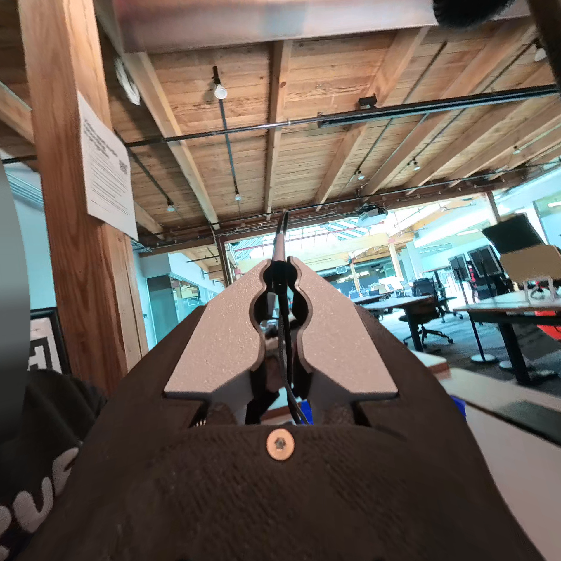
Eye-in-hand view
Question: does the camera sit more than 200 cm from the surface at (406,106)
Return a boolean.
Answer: true

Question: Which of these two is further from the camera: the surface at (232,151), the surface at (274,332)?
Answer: the surface at (232,151)

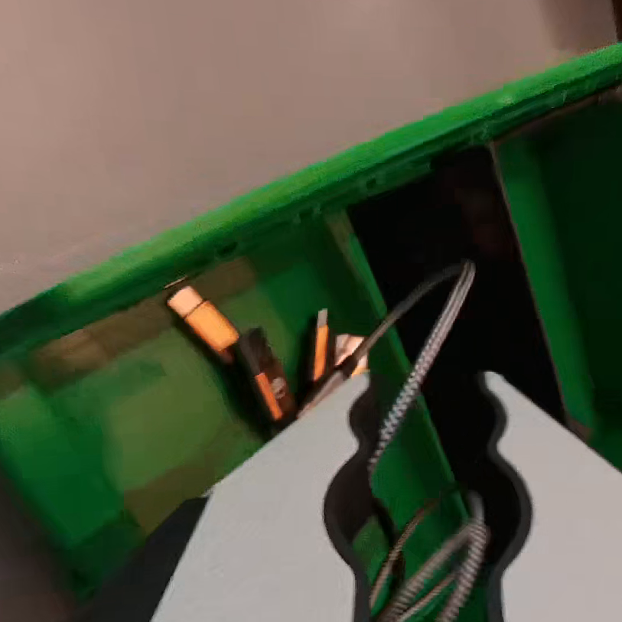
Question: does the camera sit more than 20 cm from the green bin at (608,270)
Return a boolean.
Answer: true

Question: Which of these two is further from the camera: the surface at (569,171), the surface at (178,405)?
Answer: the surface at (569,171)

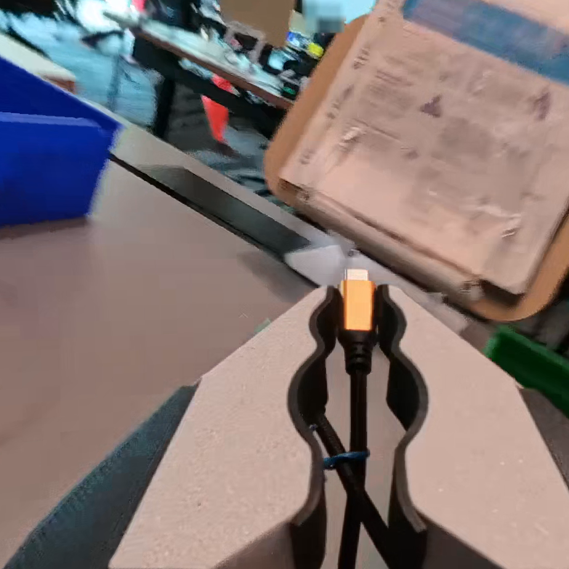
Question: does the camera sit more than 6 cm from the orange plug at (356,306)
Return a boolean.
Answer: true

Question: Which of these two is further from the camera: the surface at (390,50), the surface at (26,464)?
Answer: the surface at (390,50)

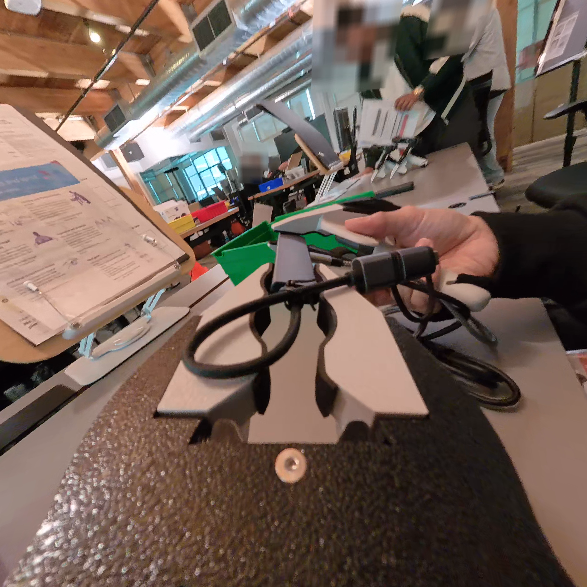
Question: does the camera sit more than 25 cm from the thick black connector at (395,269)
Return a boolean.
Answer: false

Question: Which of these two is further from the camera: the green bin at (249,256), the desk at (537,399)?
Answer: the green bin

